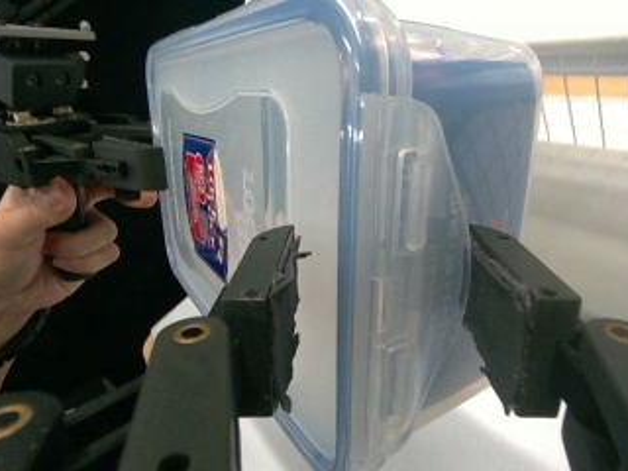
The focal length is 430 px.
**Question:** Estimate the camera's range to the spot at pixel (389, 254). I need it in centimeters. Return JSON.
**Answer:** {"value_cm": 8.7}

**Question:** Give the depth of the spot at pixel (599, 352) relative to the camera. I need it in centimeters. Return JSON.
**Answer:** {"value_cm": 6.2}

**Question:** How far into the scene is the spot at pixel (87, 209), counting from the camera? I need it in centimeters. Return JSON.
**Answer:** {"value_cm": 28.8}

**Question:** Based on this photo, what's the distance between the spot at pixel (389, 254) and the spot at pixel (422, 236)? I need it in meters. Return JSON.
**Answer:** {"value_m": 0.009}

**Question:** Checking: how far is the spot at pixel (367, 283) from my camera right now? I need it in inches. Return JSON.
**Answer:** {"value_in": 3.4}

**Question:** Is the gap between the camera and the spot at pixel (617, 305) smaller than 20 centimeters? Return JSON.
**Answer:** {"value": false}

